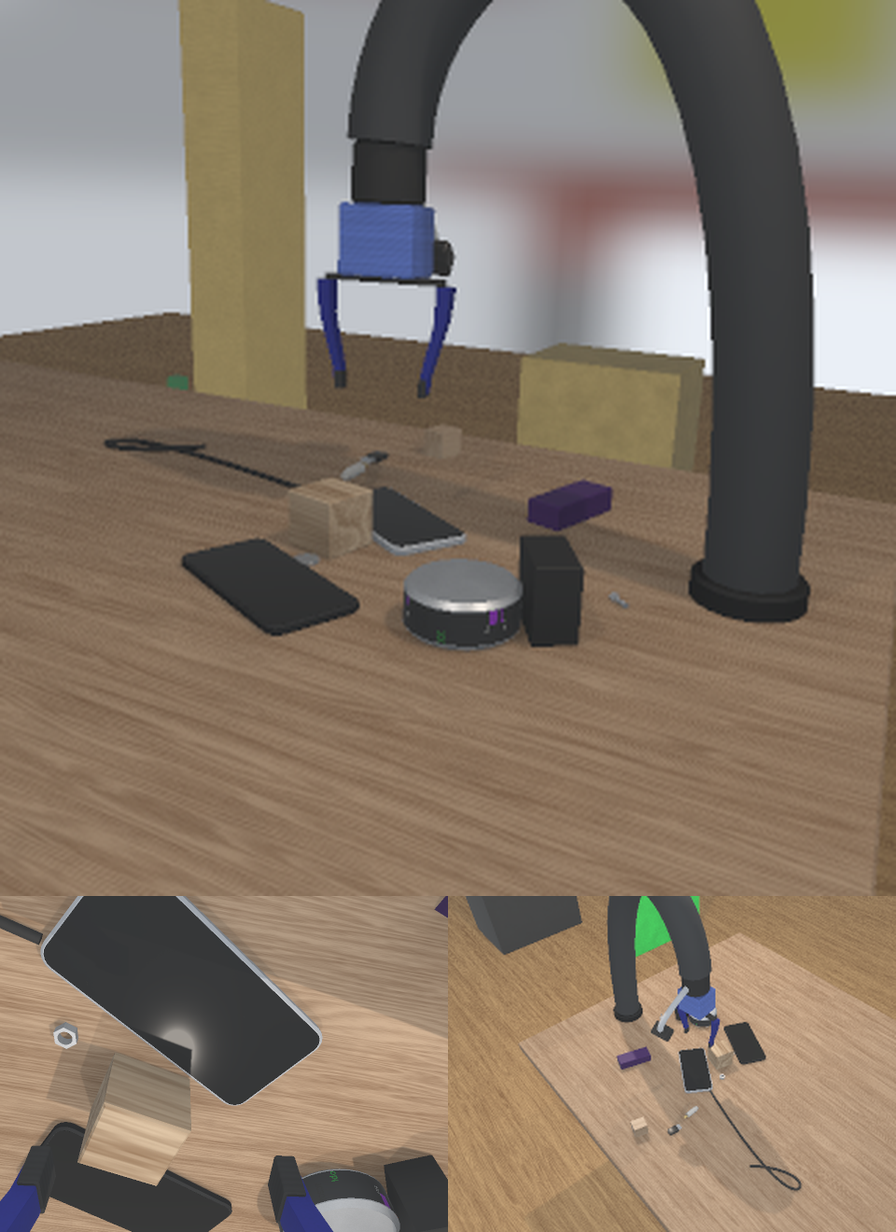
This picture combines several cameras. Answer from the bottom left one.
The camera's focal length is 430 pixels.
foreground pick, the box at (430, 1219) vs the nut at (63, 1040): The nut
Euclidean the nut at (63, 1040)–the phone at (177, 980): 81 millimetres
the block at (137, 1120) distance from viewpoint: 230 millimetres
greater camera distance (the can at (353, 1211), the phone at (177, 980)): The can
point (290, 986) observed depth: 250 millimetres
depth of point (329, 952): 240 millimetres
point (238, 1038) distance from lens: 256 millimetres
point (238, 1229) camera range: 377 millimetres
